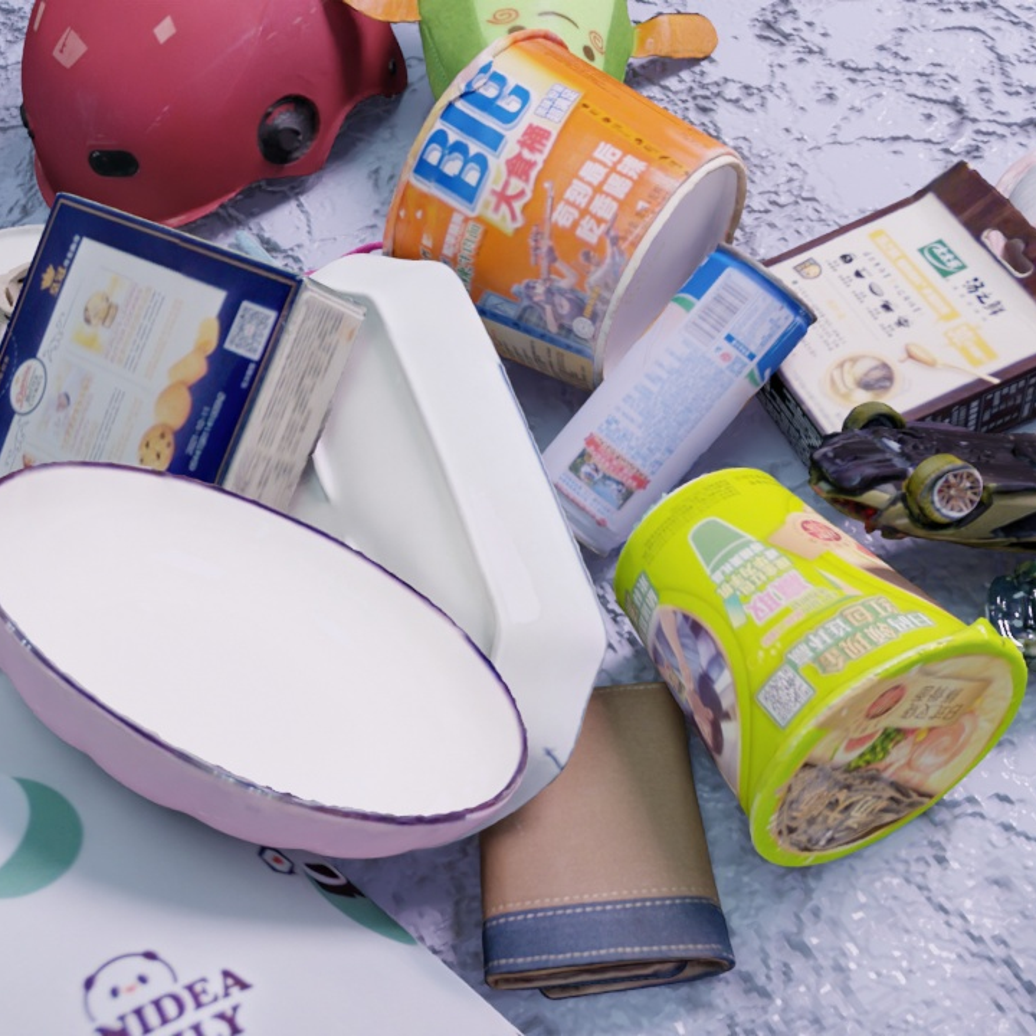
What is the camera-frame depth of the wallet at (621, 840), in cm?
50.8
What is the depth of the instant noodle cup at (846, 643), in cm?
49.4
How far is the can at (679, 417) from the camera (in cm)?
56.6
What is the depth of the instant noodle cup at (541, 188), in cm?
61.0
